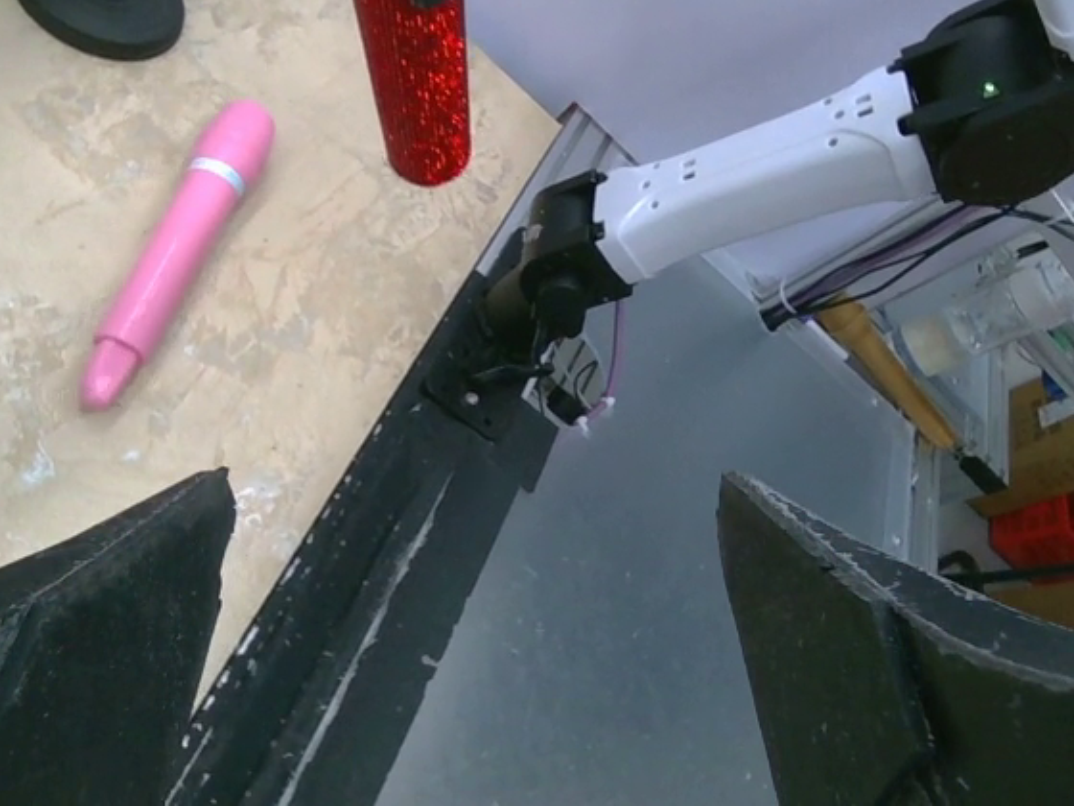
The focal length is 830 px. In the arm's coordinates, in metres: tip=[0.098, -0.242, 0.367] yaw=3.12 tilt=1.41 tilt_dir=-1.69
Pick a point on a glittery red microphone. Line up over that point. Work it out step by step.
Glittery red microphone: at (413, 37)
Where the gripper would land: (97, 711)
Offset right in the image ~ 0.001 m
Offset up in the image ~ 0.182 m
Image right, in the arm's axes = (cos(yaw), sin(yaw)) = (cos(3.12), sin(3.12)) = (-1.000, 0.022)
Image up, in the arm's axes = (-sin(yaw), cos(yaw)) = (-0.022, -1.000)
Move = offset right * image right + offset up * image up = 0.001 * (-1.000, 0.022) + 0.182 * (-0.022, -1.000) = (-0.005, -0.182) m
Target = tip + move = (0.098, -0.242) + (-0.005, -0.182) = (0.093, -0.424) m
Distance to move = sqrt((-0.005)**2 + (-0.182)**2) = 0.182 m
Lined up to begin with (within 0.02 m)? 0.182 >= 0.02, so no
